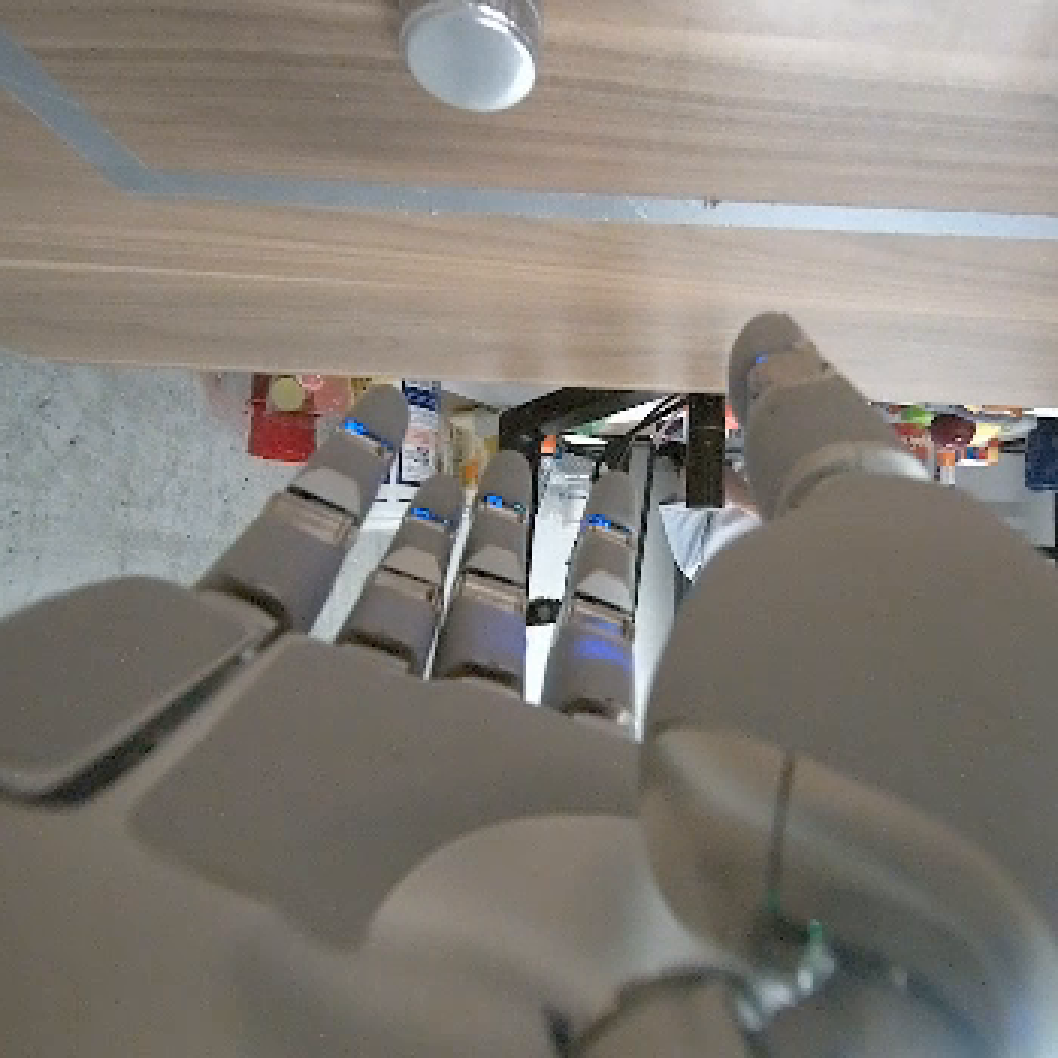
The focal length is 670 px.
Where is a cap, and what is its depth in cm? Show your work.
Position in the image: (473, 28)
Edge pixels: (397, 40), (539, 40)
Apparent size = 539 - 397 = 142 px
Physical size ≈ 3.7 cm
Distance from the camera = focal length · physical size / apparent size = 670 · 3.7 / 142 = 17.5 cm
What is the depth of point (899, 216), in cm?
27.5
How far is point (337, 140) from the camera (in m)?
0.236
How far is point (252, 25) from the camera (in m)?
0.189
